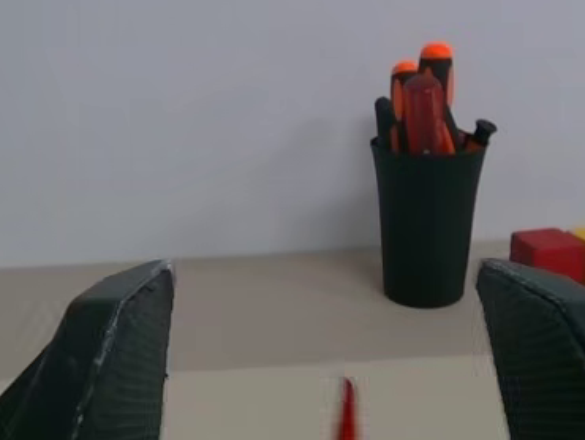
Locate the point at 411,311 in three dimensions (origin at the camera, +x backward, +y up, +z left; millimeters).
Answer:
(-480, -69, -90)

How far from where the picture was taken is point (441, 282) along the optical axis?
48.7cm

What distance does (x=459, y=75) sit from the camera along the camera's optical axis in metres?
0.569

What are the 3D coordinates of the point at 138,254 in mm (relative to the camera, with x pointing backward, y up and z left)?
(-589, -32, 146)

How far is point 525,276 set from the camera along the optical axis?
0.296 ft

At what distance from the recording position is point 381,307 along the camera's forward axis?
18.98 inches

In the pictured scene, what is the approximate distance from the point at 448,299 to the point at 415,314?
33 mm

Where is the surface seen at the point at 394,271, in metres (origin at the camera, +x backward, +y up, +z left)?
(-0.502, -0.041, -0.080)

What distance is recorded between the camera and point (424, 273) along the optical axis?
48.8 centimetres

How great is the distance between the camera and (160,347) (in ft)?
0.302

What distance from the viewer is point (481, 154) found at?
475 mm

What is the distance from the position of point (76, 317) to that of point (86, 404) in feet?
0.047

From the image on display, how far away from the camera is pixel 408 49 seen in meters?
0.558

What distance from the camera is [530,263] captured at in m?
0.514
